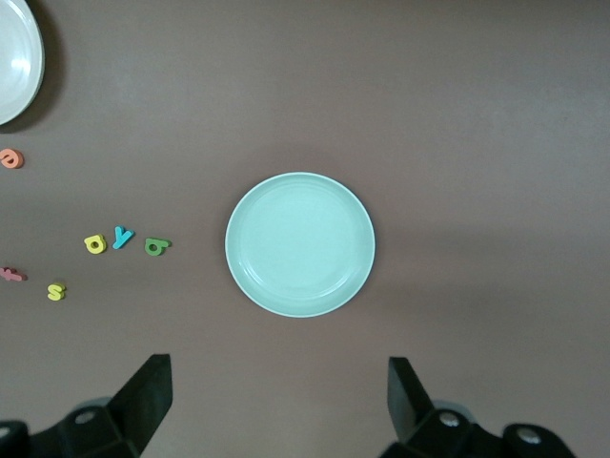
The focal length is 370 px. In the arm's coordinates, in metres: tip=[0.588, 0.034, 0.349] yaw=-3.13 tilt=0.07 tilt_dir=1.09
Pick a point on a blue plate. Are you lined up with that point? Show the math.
Blue plate: at (299, 242)
Spot straight below the gripper: (305, 228)
Error right in the image ≈ -0.008 m
Error up in the image ≈ -0.021 m
Image right, in the arm's axes = (cos(yaw), sin(yaw)) = (cos(-3.13), sin(-3.13)) = (-1.000, -0.012)
Image up, in the arm's axes = (-sin(yaw), cos(yaw)) = (0.012, -1.000)
Move = error right · image right + error up · image up = -0.008 · (-1.000, -0.012) + (-0.021) · (0.012, -1.000) = (0.008, 0.021) m
Goal = tip + move = (0.588, 0.034) + (0.008, 0.021) = (0.596, 0.055) m
Distance to move = √(0.008² + 0.021²) = 0.022 m
Lined up (within 0.02 m)? 0.022 ≥ 0.02, so no
